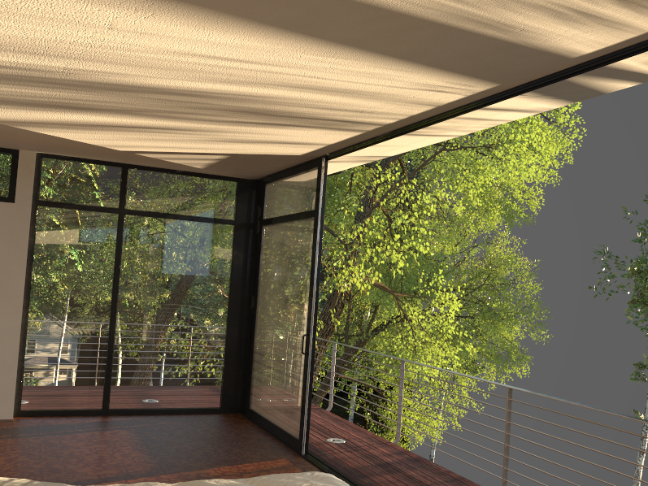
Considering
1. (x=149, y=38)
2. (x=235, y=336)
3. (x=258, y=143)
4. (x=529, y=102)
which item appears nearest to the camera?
(x=149, y=38)

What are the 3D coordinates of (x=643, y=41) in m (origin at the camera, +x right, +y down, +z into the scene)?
(1.28, -0.81, 2.81)

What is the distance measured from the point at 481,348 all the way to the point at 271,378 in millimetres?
13033

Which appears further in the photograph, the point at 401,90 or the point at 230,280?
the point at 230,280

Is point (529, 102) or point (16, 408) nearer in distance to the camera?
point (529, 102)

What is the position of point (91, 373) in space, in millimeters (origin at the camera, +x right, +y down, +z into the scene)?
(-2252, 1268, 7137)

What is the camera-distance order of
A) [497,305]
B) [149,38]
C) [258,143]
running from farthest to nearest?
1. [497,305]
2. [258,143]
3. [149,38]

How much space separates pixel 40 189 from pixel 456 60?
519 cm

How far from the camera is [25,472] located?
16.6ft

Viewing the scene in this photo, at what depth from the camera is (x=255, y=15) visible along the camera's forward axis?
7.34 feet

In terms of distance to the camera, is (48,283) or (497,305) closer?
(48,283)

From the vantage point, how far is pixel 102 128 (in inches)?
161

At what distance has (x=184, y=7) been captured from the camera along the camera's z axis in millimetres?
2129

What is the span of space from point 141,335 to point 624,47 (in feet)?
18.5

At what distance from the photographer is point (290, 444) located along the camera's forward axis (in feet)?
20.2

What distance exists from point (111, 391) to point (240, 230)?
206 centimetres

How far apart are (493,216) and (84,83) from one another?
49.0 ft

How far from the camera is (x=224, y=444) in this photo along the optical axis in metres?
6.21

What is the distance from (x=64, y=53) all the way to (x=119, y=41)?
0.23 meters

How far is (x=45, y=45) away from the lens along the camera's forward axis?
2.44 metres

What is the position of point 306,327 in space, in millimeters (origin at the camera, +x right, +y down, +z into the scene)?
(-142, 713, 6042)

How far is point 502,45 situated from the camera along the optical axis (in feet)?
9.03

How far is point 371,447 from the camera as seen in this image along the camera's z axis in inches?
249
